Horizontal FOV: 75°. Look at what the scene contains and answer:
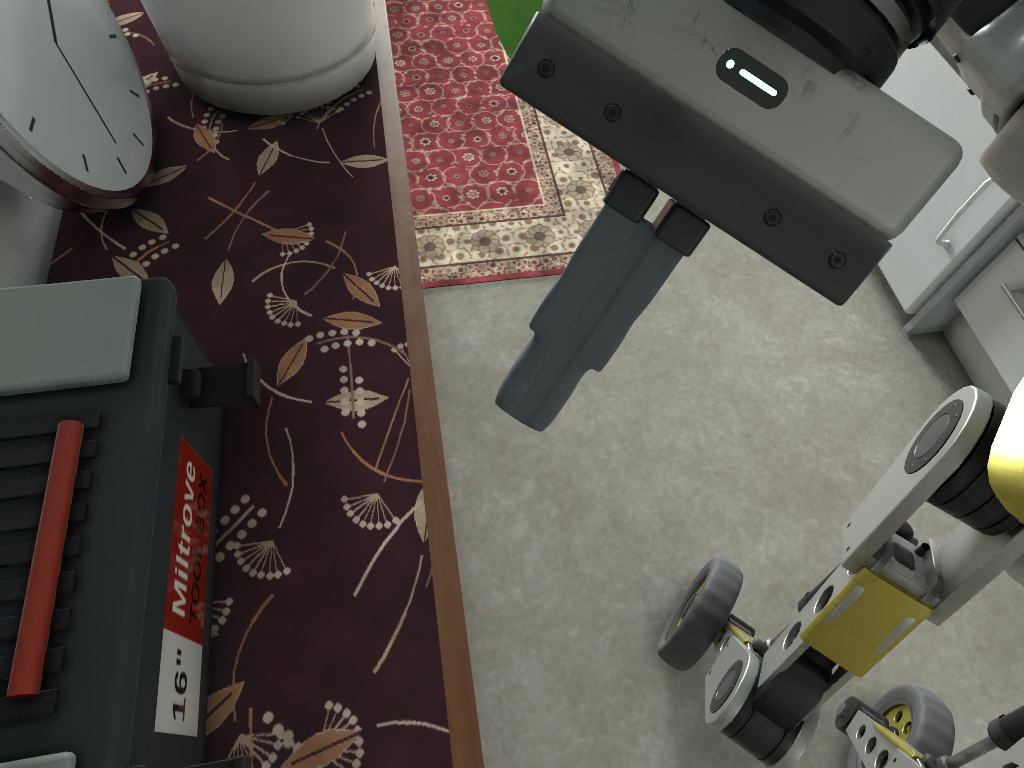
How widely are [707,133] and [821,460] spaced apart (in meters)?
1.442

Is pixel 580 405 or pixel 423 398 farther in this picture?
pixel 580 405

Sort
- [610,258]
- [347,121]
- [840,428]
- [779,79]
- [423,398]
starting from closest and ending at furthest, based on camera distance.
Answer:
[779,79] < [610,258] < [423,398] < [347,121] < [840,428]

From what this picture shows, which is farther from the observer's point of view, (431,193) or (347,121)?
(431,193)

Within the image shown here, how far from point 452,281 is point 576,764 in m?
1.074

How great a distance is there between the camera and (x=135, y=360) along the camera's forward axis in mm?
459

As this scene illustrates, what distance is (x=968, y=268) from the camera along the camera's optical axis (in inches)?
56.00

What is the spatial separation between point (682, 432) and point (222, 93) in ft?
3.584

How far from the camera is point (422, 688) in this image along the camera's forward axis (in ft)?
1.634

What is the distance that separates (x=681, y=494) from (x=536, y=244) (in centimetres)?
74.1

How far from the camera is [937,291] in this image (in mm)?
1535

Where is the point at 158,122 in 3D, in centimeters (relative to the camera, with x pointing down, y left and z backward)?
(-31.5, 42.6, -79.8)

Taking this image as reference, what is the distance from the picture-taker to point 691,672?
1.219 metres

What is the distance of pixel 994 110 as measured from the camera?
1.036 feet

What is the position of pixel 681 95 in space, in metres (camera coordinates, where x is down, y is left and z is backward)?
(-0.074, -0.043, -0.169)

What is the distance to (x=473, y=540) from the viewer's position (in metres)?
1.325

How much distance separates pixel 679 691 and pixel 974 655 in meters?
0.577

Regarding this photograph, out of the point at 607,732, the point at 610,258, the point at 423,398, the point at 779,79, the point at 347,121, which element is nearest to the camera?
the point at 779,79

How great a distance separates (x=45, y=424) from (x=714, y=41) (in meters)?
0.452

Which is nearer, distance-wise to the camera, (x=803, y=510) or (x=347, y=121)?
(x=347, y=121)

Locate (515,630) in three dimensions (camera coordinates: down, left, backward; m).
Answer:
(0.462, -0.007, -1.242)

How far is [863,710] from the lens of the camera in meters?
1.066

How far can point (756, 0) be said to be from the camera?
0.157m
